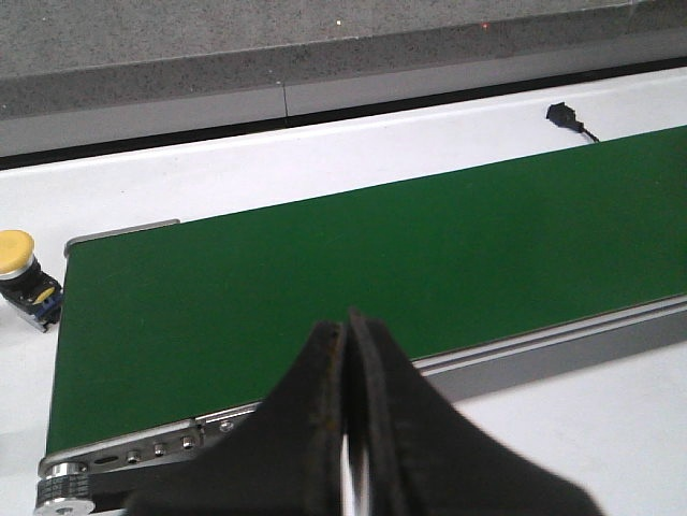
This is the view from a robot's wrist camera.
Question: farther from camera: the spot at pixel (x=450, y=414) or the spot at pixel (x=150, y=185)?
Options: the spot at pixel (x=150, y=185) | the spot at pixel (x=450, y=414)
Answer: the spot at pixel (x=150, y=185)

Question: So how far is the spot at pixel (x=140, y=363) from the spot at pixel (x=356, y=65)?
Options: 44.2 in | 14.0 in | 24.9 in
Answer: 14.0 in

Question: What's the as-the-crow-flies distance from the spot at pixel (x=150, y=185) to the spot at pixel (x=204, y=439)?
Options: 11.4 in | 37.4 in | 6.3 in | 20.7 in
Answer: 11.4 in

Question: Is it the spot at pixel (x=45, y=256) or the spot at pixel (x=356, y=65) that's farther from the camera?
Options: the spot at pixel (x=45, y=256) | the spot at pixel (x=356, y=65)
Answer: the spot at pixel (x=356, y=65)

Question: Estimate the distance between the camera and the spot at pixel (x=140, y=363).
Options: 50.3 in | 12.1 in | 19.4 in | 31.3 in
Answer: 12.1 in

